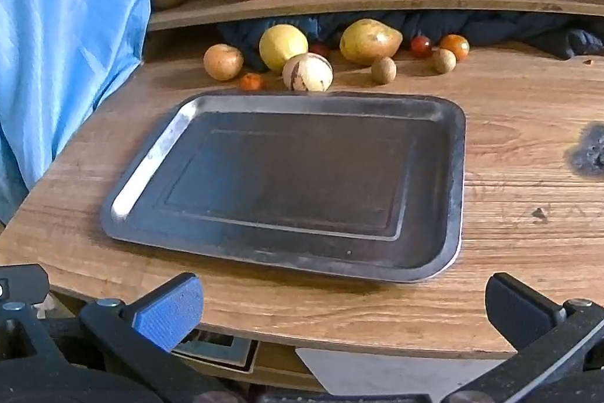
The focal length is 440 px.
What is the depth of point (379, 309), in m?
0.272
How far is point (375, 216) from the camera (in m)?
0.329
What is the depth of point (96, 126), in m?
0.481
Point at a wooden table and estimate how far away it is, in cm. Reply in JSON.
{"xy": [573, 237], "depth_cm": 28.5}
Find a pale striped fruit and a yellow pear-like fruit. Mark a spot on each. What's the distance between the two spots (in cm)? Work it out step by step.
Pale striped fruit: at (307, 72), depth ≈ 43.4 cm
Yellow pear-like fruit: at (370, 41), depth ≈ 45.5 cm
Difference in the image plane ≈ 7.5 cm
Depth difference = 45.5 - 43.4 = 2.1 cm
Total distance = sqrt(difference in the image plane^2 + depth difference^2) = sqrt(7.5^2 + 2.1^2) = 7.8 cm
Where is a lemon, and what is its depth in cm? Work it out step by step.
Location: (282, 47)
Edge pixels: (261, 59), (300, 31)
Apparent size = sqrt((300 - 261)^2 + (59 - 31)^2) = 48 px
Real size ≈ 5.4 cm
Depth = focal length * real size / apparent size = 440 * 5.4 / 48 = 49.5 cm
